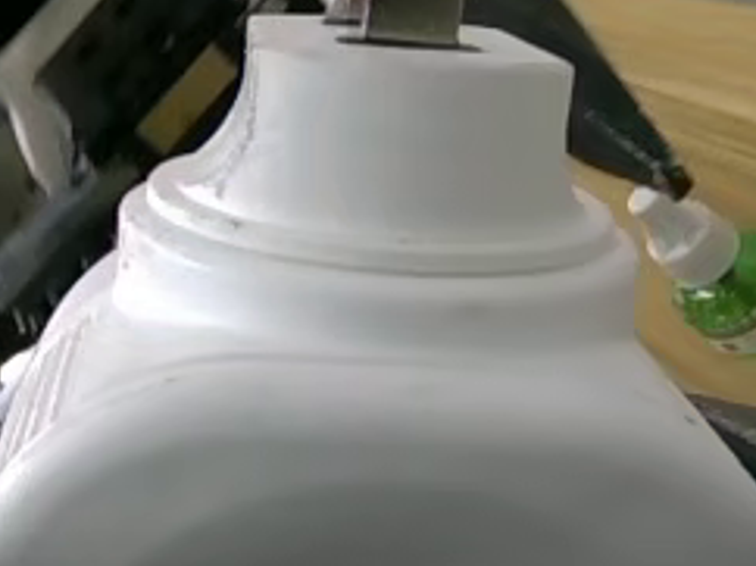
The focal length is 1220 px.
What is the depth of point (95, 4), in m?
0.200
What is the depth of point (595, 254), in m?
0.079
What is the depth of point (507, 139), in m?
0.076
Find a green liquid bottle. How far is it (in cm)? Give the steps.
Position in the image: (745, 295)
Endpoints: (676, 298), (745, 229)
Size in the image = sqrt((745 - 676)^2 + (298 - 229)^2) = 98 px
Physical size ≈ 3.4 cm
Depth = focal length * physical size / size in the image = 1220 * 3.4 / 98 = 42.3 cm
